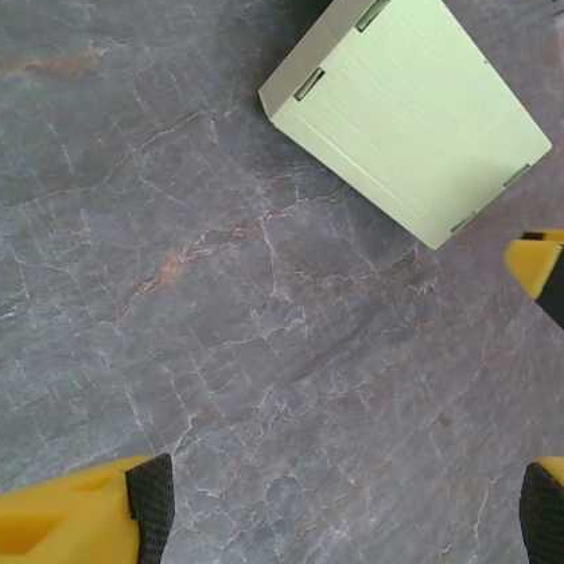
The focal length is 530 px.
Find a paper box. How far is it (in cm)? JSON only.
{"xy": [403, 102], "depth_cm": 28.8}
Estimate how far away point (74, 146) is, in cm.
23.0
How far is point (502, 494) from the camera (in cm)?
44.1
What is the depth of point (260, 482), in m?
0.277
